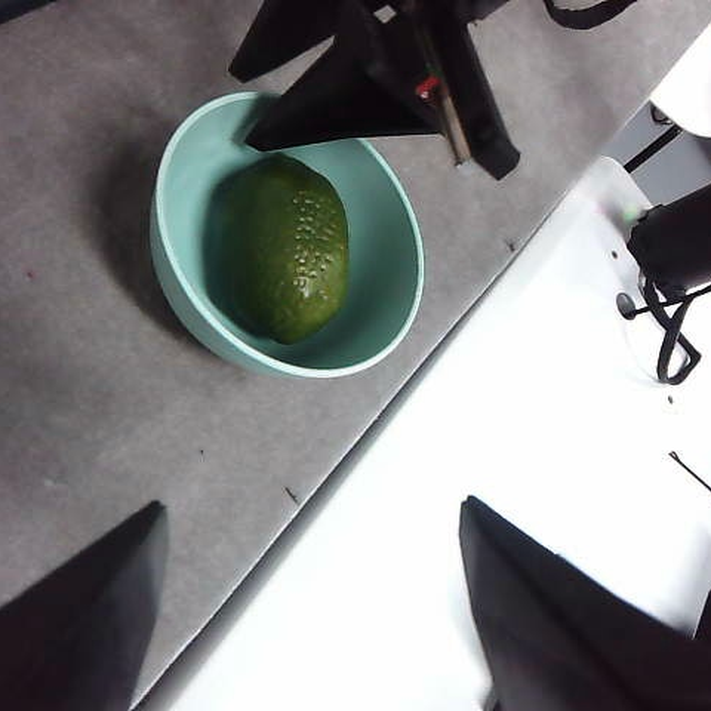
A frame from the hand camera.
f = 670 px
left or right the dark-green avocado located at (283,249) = left
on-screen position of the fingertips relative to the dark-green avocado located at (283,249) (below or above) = below
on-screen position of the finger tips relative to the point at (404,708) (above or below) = above
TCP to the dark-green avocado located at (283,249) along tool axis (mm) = 157
